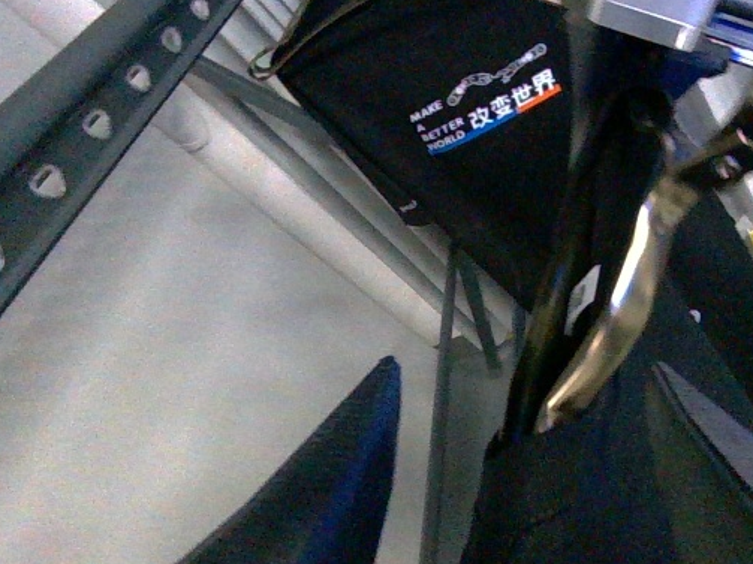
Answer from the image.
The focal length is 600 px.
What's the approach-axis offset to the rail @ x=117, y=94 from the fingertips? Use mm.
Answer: 301 mm
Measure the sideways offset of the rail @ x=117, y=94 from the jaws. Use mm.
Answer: 227 mm to the left
